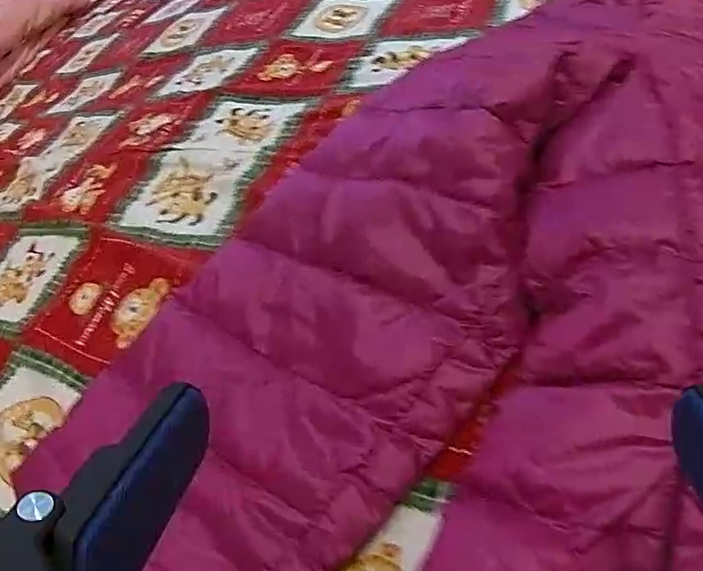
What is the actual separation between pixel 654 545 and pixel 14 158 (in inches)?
22.47

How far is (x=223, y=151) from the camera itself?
1.172ft

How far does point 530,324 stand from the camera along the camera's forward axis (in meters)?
0.199

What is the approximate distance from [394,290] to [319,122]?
18.2cm

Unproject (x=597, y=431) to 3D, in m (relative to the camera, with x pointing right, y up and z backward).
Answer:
(0.070, -0.044, -0.149)

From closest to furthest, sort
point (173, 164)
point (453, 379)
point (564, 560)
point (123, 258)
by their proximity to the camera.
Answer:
1. point (564, 560)
2. point (453, 379)
3. point (123, 258)
4. point (173, 164)

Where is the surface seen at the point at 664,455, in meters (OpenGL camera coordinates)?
(0.087, -0.052, -0.138)

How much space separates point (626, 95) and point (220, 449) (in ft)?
0.756

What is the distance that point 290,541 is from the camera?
0.562ft

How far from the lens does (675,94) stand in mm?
219

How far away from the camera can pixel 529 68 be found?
9.27 inches

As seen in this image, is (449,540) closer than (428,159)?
Yes

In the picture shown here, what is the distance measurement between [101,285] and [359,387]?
17.6 cm

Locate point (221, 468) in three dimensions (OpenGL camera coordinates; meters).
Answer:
(-0.048, -0.066, -0.192)

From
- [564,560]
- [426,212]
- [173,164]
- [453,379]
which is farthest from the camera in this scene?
[173,164]

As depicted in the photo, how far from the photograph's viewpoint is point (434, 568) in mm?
143

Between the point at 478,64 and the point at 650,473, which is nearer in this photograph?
the point at 650,473

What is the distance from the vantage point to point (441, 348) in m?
0.201

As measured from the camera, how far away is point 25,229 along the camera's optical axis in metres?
0.364

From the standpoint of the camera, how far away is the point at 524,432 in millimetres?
161

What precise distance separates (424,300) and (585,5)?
0.762 ft

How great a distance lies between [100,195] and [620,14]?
0.363 metres

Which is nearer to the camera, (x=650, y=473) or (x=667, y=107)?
(x=650, y=473)
